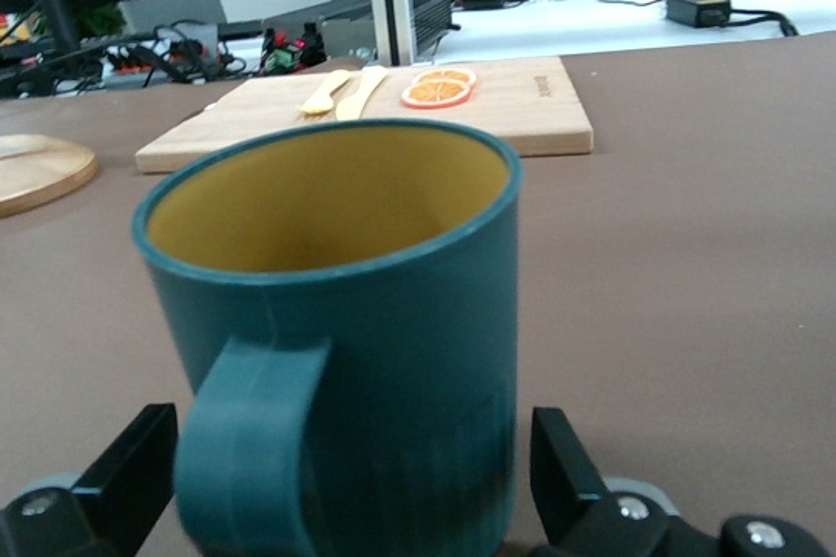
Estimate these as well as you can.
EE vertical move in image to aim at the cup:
up
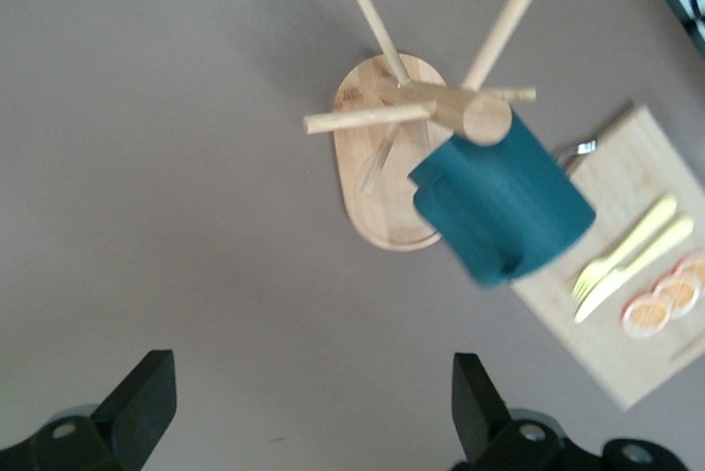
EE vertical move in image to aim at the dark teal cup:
up
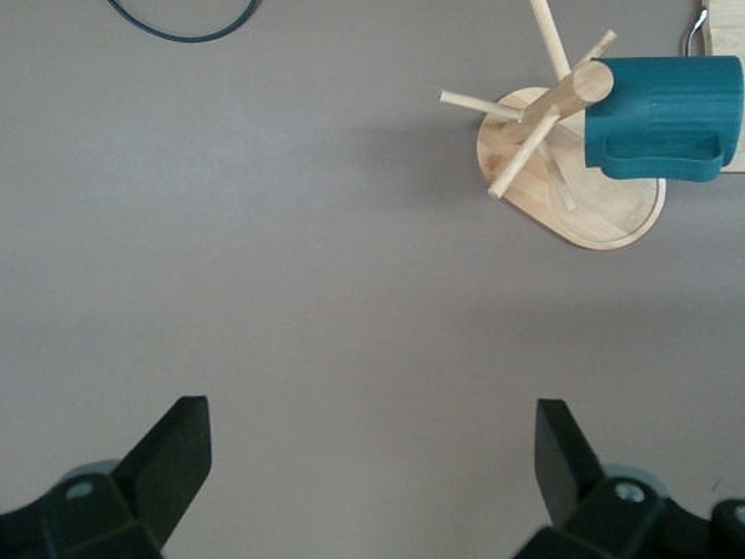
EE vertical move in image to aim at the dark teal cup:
up
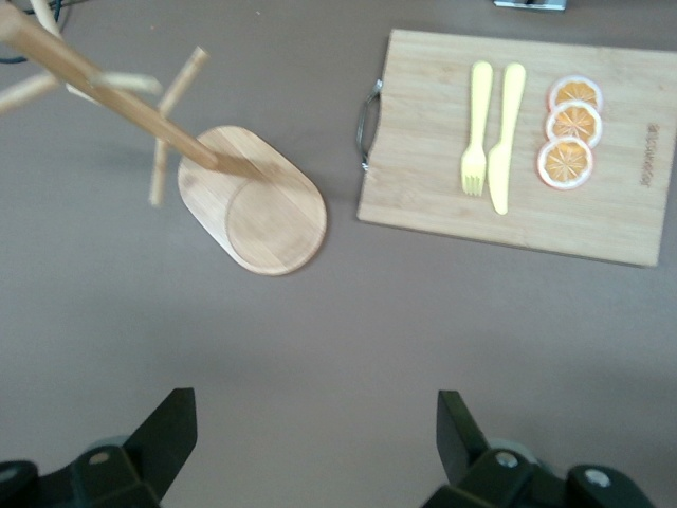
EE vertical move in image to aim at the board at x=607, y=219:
up
